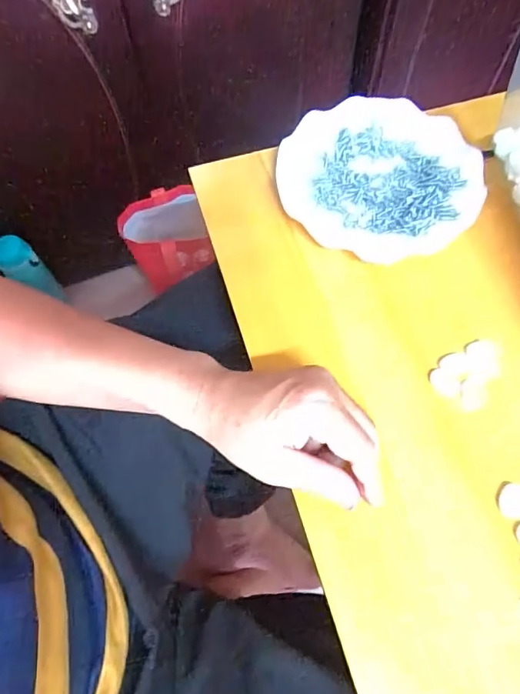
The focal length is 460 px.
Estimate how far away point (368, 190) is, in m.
0.422
